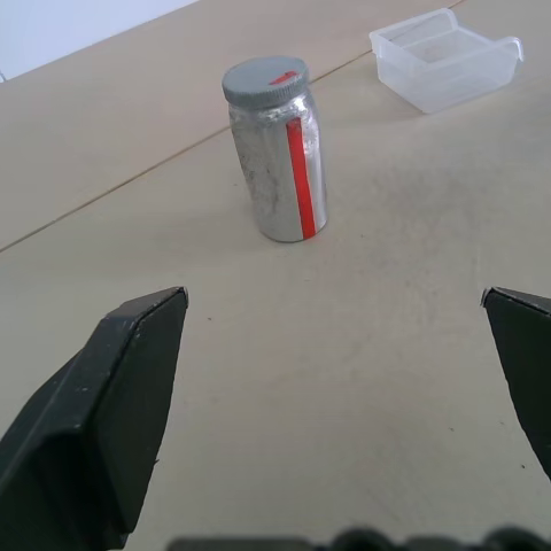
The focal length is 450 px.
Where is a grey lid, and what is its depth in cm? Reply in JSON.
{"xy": [260, 83], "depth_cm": 25.0}
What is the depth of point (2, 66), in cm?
64.8
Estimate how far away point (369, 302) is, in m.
0.257
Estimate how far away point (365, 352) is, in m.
0.233
